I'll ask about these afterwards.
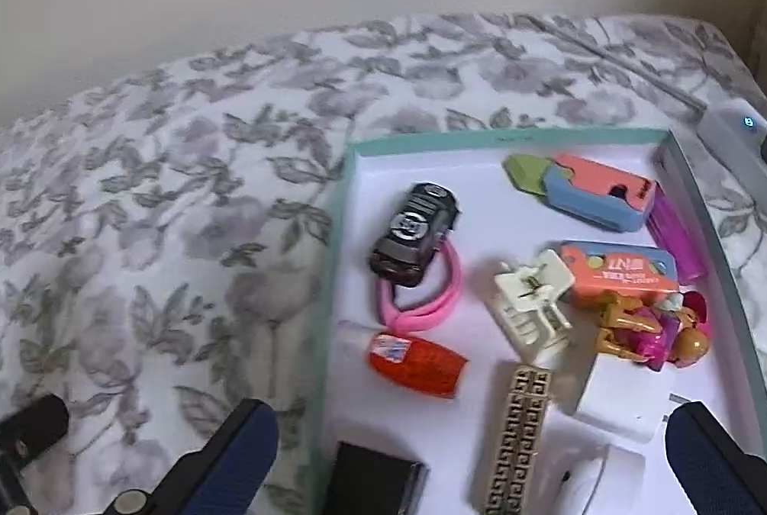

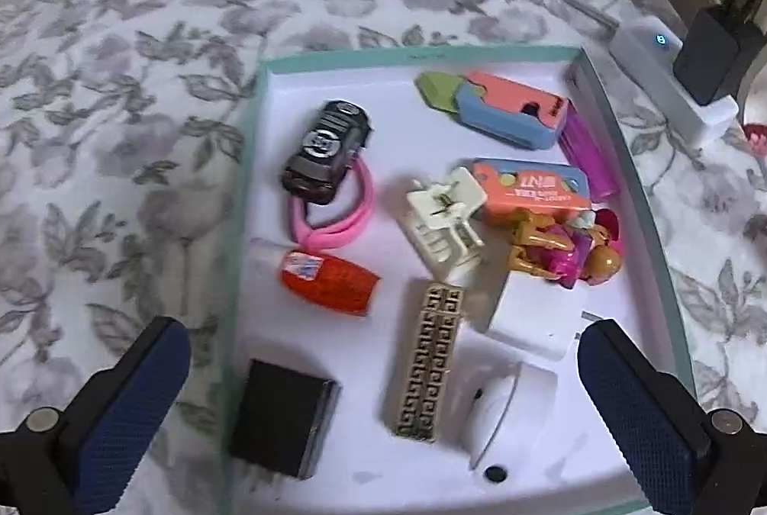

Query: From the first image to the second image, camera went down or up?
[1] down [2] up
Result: 1
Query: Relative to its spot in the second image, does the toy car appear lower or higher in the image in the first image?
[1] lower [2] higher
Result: 1
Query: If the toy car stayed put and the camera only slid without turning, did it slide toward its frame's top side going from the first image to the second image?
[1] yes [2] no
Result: 2
